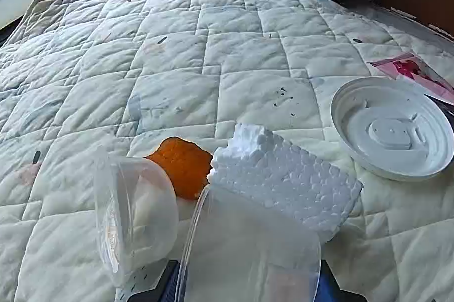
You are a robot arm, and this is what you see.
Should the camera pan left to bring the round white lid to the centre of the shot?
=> no
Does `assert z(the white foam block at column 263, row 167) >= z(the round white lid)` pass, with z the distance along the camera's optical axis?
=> no
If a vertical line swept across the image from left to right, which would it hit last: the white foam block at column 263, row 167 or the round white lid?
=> the round white lid
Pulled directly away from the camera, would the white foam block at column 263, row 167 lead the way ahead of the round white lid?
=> no
